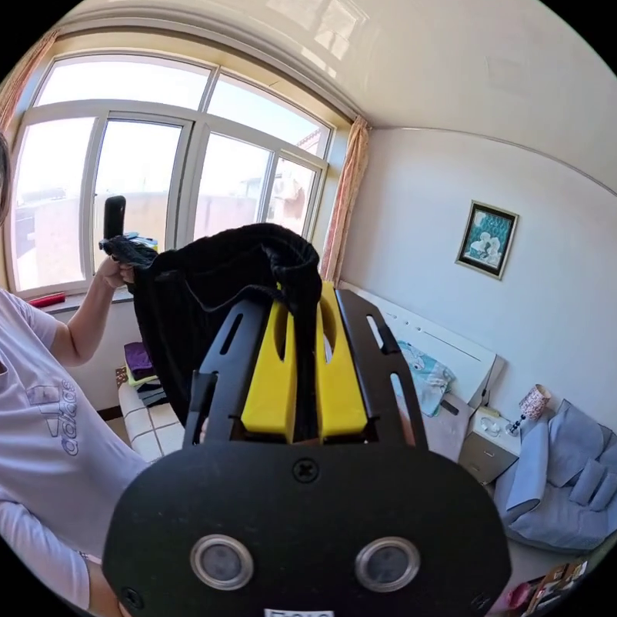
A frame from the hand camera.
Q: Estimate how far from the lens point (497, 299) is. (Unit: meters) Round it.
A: ~1.5 m.
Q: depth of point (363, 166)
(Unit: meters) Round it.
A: ~2.0 m.
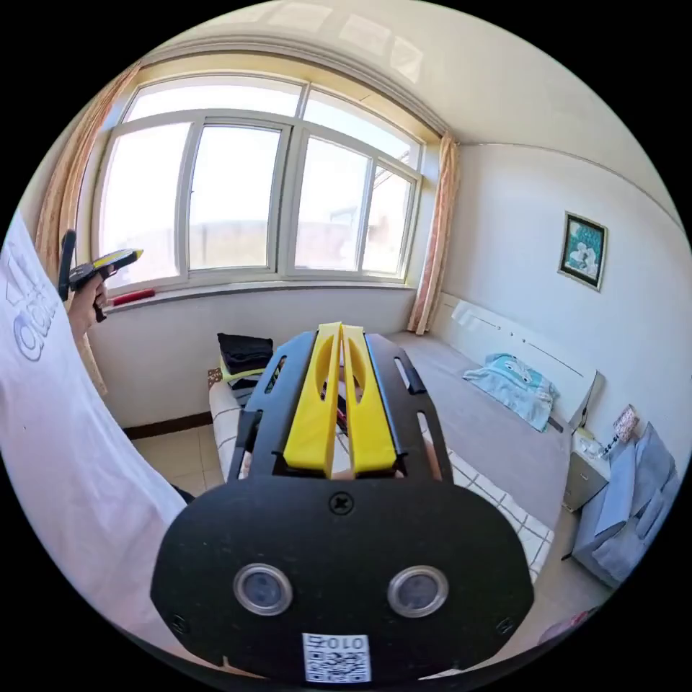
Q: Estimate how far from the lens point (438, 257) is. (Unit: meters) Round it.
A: ~1.8 m.
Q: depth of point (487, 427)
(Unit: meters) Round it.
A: ~1.1 m.
